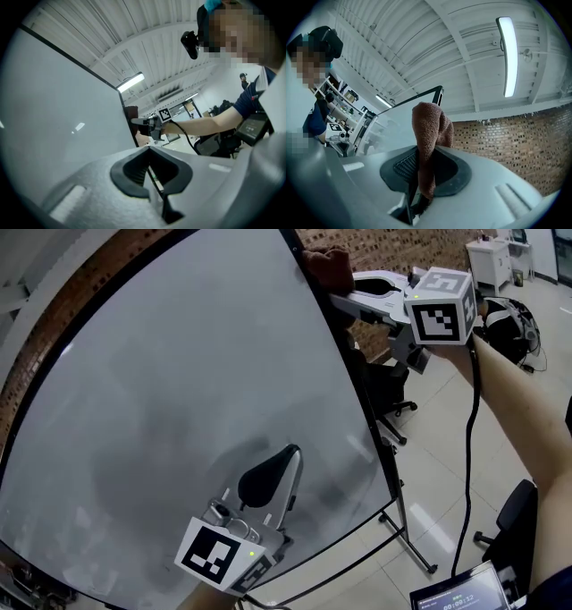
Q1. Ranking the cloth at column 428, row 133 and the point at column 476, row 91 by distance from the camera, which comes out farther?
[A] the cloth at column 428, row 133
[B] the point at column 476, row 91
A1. [B]

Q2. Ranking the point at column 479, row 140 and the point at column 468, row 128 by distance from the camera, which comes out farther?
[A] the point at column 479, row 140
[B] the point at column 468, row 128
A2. [B]

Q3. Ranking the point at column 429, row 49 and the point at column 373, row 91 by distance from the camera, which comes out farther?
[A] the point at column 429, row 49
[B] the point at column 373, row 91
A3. [B]

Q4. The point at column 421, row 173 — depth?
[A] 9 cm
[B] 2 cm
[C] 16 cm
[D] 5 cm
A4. [A]

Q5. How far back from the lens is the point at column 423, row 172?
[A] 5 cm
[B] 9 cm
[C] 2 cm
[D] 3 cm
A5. [B]

